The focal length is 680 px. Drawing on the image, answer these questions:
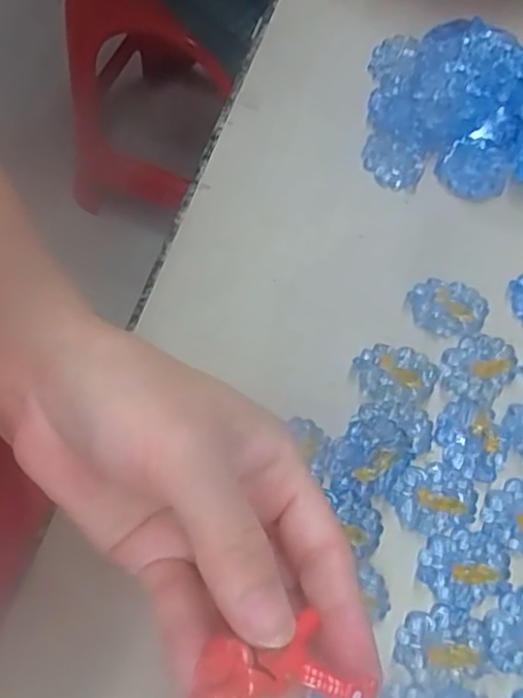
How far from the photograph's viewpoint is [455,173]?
1.227 ft

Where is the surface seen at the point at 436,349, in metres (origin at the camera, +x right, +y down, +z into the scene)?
(0.084, 0.000, 0.335)

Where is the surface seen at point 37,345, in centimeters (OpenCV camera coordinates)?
(-7.2, -0.1, 21.2)

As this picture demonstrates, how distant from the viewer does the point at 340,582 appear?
7.83 inches

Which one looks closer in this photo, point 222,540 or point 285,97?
point 222,540

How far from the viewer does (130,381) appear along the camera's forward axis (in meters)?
0.194

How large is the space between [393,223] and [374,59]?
11.3 cm

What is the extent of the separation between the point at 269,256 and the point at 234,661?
0.729ft

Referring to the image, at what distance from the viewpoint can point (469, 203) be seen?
37.5 cm

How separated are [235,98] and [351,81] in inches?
2.77

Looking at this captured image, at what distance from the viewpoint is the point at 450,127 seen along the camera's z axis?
14.81 inches

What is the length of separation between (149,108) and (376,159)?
3.486 feet

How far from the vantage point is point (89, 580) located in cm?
28.3

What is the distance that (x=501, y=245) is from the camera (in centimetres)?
35.9

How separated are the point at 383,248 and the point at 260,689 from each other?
0.239m

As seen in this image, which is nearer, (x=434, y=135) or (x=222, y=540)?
(x=222, y=540)

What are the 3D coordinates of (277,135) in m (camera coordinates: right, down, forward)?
(0.008, -0.122, 0.391)

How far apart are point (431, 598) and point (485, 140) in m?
0.240

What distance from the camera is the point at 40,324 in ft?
0.711

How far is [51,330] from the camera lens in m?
0.213
